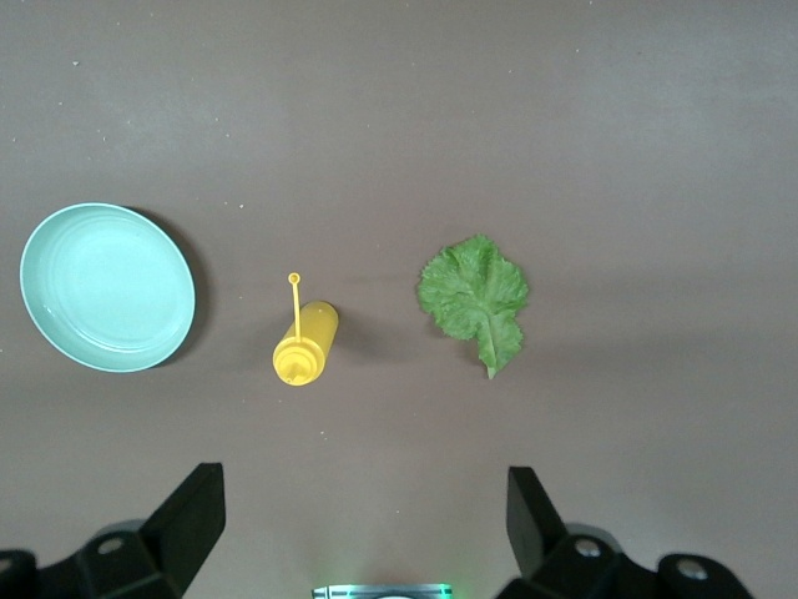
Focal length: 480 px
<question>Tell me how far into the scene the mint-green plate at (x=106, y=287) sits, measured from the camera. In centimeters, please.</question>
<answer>About 56.7 cm from the camera.</answer>
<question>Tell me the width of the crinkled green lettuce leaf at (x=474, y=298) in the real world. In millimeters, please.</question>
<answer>Approximately 143 mm.</answer>
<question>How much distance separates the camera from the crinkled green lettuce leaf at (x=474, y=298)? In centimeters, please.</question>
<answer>About 55.9 cm from the camera.</answer>
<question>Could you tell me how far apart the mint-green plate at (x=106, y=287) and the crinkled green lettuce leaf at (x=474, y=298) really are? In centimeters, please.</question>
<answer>I'd say 43.4 cm.</answer>
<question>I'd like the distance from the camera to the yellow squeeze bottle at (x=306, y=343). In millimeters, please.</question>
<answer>442 mm from the camera.</answer>
